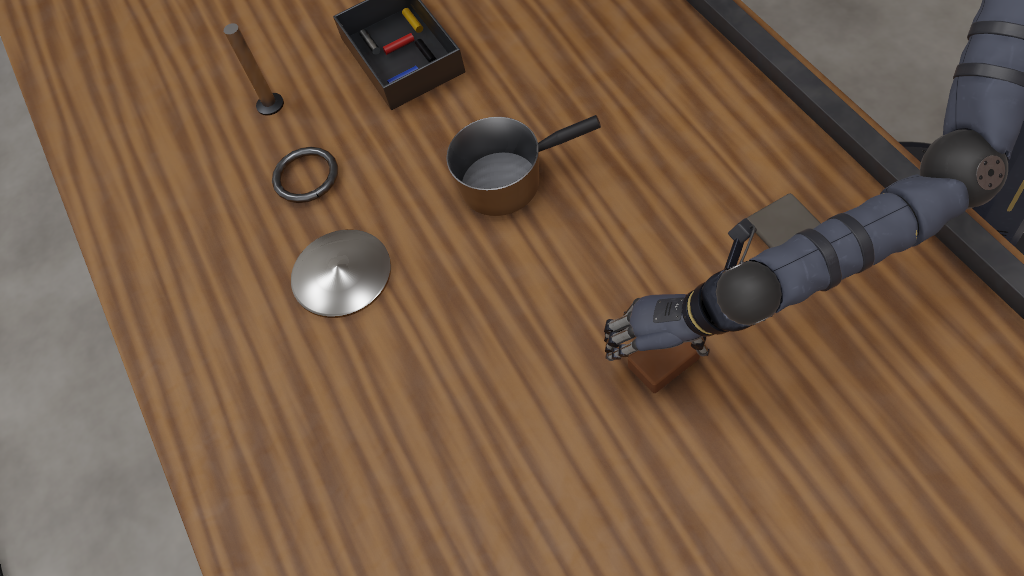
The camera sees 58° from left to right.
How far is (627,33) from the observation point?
1.70 m

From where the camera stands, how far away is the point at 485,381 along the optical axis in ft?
4.52

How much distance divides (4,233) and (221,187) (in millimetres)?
1456

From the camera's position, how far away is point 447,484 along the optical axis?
1304mm

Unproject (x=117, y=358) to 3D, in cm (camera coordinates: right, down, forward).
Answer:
(-104.1, 18.6, 244.5)

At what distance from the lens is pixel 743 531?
3.993 ft

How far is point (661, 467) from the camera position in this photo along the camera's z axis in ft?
4.19

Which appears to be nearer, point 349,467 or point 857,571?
point 857,571

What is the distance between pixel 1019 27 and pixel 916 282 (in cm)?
43.0

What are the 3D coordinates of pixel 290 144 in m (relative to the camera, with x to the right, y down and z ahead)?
(-0.400, -0.259, 1.672)

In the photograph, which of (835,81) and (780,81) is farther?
(835,81)

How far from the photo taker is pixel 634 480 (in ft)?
4.17

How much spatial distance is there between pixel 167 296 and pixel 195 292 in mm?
48

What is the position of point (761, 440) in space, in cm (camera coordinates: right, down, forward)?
(34.4, 21.0, 127.7)

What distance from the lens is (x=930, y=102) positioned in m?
2.52

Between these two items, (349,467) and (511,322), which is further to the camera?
(511,322)

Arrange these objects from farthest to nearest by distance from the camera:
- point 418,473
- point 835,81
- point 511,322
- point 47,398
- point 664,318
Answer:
point 835,81
point 47,398
point 511,322
point 418,473
point 664,318

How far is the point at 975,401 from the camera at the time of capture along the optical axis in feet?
4.15

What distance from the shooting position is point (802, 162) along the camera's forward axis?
150.5 cm

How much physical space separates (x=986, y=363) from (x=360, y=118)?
1.09 metres

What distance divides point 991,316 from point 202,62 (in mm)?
1462

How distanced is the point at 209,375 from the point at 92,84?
74.4 cm

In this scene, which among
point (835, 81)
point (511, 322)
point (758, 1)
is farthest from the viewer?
point (758, 1)
